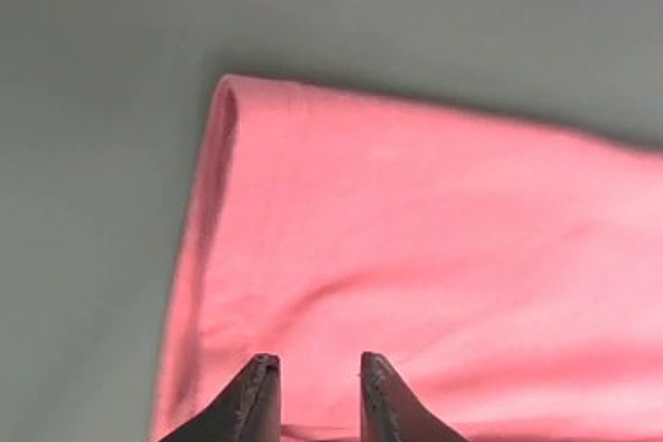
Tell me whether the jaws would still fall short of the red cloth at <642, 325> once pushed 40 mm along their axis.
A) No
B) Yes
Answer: B
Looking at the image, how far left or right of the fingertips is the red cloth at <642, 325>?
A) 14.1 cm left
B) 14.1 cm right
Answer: B
